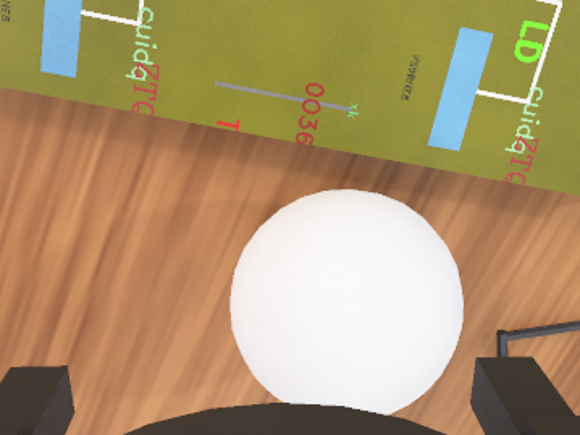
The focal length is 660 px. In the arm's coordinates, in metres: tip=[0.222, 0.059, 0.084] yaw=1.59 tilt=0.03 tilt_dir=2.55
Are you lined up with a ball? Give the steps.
Ball: at (346, 303)
Going straight down, the gripper lands at: (266, 285)
Offset right in the image ~ 0.019 m
Offset up in the image ~ 0.000 m
Image right, in the arm's axes = (cos(yaw), sin(yaw)) = (cos(1.59), sin(1.59)) = (-0.019, 1.000)
Image up, in the arm's axes = (-sin(yaw), cos(yaw)) = (-1.000, -0.019)
Move = offset right * image right + offset up * image up = 0.019 * (-0.019, 1.000) + 0.000 * (-1.000, -0.019) = (0.000, 0.019) m
New position = tip + move = (0.222, 0.059) + (0.000, 0.019) = (0.222, 0.078) m
Length of the move = sqrt(0.000**2 + 0.019**2) = 0.019 m
Lined up (within 0.02 m)? 0.019 < 0.02, so yes
